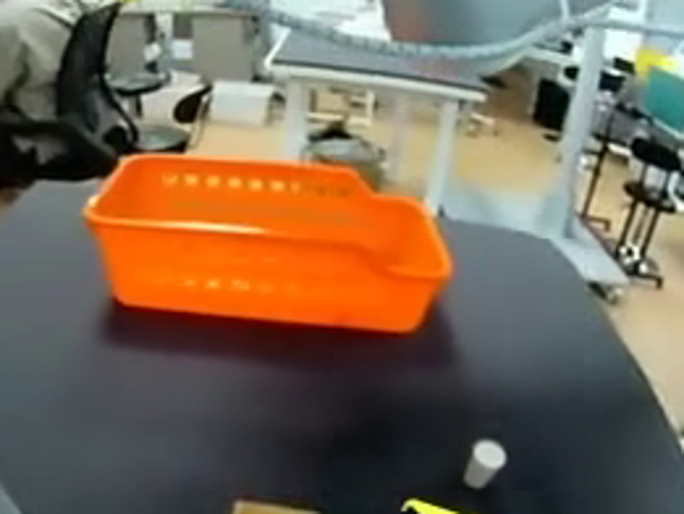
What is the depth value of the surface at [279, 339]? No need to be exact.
about 44cm

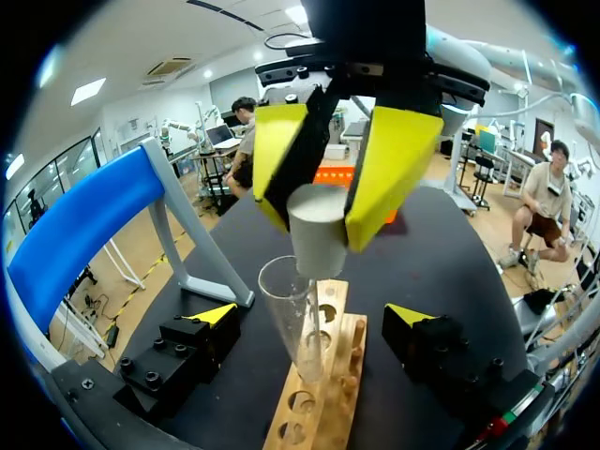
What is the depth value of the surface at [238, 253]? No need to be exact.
about 40cm

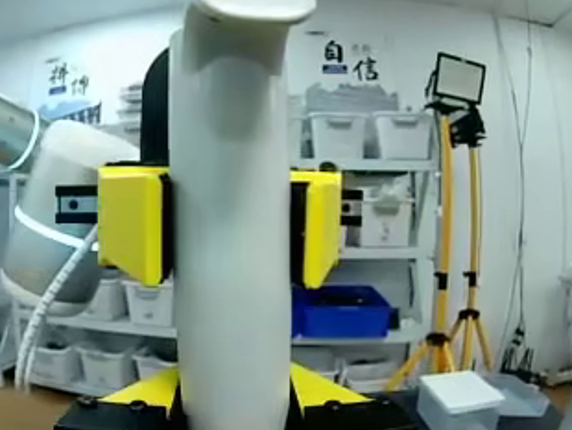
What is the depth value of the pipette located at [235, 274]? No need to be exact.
about 10cm

